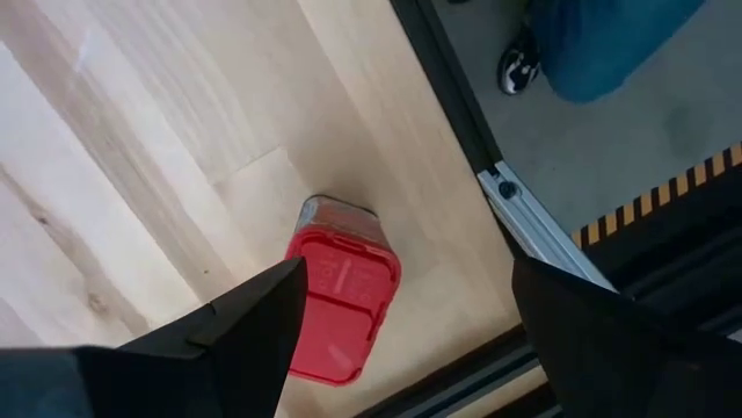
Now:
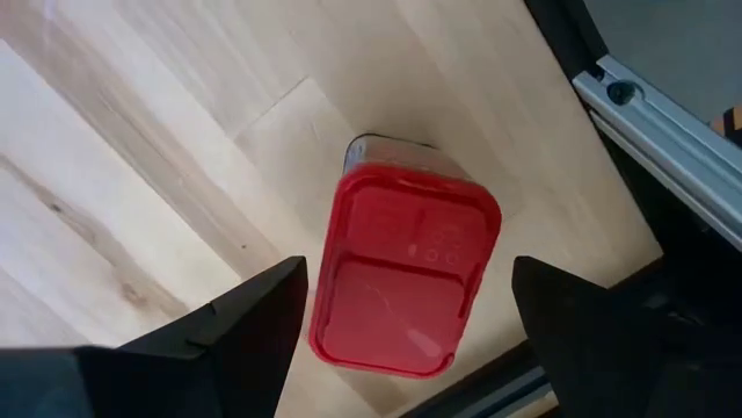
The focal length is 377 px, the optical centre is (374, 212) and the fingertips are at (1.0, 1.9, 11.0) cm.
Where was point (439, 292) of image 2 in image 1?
[355, 320]
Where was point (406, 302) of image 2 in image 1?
[330, 325]
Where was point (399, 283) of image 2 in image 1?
[327, 311]
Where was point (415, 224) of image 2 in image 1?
[341, 271]
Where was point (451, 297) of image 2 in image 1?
[362, 325]
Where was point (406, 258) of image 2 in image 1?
[334, 294]
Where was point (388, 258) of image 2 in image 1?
[323, 293]
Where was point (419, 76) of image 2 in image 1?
[364, 155]
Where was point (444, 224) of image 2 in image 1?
[361, 273]
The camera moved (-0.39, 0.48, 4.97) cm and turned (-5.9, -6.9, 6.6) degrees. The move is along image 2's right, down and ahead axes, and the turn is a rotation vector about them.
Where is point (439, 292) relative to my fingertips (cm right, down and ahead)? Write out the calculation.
Match in image 1: (355, 320)
Lens distortion: small
With the camera's turn undone = (355, 320) rotated by (5.9, 6.9, -6.6) degrees = (410, 278)
Parallax in x = 410 − 439 = -29 px
Pixels from centre = 410 − 374 = 36 px
Depth = (focal length × move right − pixels from centre × move ahead) ÷ parallax = (377 × (-0.39) − 36 × 4.97) ÷ (-29) = (-147.03 − 178.92) ÷ (-29) = -325.95 ÷ (-29) = 11.2 cm
Right of the camera = (x − centre x) × depth ÷ focal length = (439 − 374) × 11.2 ÷ 377 = 1.9 cm
Down from the camera = (y − centre y) × depth ÷ focal length = (292 − 212) × 11.2 ÷ 377 = 2.4 cm
Offset = (right, down, depth) − fingertips = (1.9, 2.4, 11.2) − (1.0, 1.9, 11.0) = (0.9, 0.5, 0.2) cm
Would the fingertips close on that exact spot? yes
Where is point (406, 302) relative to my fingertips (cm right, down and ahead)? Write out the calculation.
Match in image 1: (330, 325)
Lens distortion: small
With the camera's turn undone = (330, 325) rotated by (5.9, 6.9, -6.6) degrees = (387, 285)
Parallax in x = 387 − 406 = -19 px
Pixels from centre = 387 − 374 = 13 px
Depth = (focal length × move right − pixels from centre × move ahead) ÷ parallax = (377 × (-0.39) − 13 × 4.97) ÷ (-19) = (-147.03 − 64.61) ÷ (-19) = -211.64 ÷ (-19) = 11.1 cm
Right of the camera = (x − centre x) × depth ÷ focal length = (406 − 374) × 11.1 ÷ 377 = 0.9 cm
Down from the camera = (y − centre y) × depth ÷ focal length = (302 − 212) × 11.1 ÷ 377 = 2.6 cm
Offset = (right, down, depth) − fingertips = (0.9, 2.6, 11.1) − (1.0, 1.9, 11.0) = (-0.1, 0.7, 0.1) cm
Would the fingertips close on that exact spot? yes
